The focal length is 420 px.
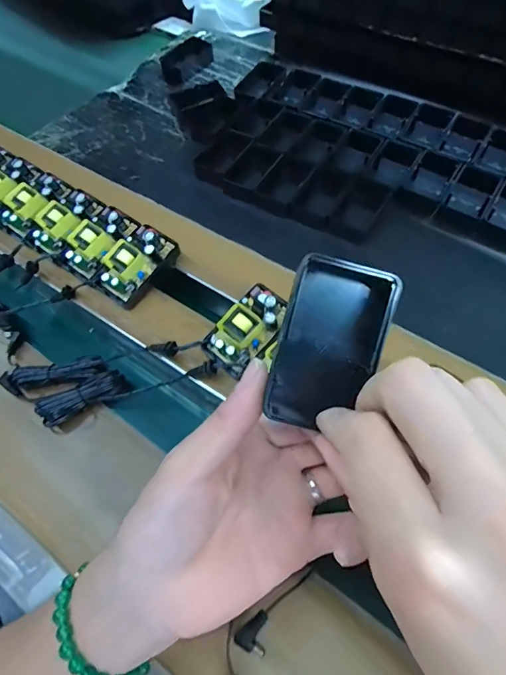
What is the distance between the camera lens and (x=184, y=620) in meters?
0.191

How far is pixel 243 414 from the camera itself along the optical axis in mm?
186

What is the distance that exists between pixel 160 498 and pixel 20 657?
146 millimetres

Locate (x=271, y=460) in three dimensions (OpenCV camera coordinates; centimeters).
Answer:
(1.0, 6.4, 21.8)

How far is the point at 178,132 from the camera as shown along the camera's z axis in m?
0.546

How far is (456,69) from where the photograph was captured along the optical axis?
20.76 inches

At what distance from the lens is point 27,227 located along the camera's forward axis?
15.33 inches

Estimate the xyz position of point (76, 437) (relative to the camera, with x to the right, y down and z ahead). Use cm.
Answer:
(-23.4, 13.3, 55.5)

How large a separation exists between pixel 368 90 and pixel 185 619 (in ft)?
1.902

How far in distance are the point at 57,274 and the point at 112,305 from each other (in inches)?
2.66

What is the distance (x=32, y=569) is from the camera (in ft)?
0.980

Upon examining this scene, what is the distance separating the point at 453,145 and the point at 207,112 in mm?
309

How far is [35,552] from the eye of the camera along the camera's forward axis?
0.306 metres

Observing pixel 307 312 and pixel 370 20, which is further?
pixel 370 20

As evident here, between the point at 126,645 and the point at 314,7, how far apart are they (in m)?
0.701

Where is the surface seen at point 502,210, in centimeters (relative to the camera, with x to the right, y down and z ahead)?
(26.7, -13.6, 44.8)

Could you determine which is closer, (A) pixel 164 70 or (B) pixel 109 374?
(B) pixel 109 374

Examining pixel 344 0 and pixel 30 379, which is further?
pixel 344 0

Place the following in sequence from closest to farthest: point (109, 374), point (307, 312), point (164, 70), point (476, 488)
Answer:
point (476, 488) → point (307, 312) → point (109, 374) → point (164, 70)

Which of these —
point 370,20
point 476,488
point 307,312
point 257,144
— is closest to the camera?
point 476,488

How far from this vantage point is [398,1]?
0.513 m

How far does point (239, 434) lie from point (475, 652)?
0.110 metres

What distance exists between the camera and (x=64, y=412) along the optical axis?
348mm
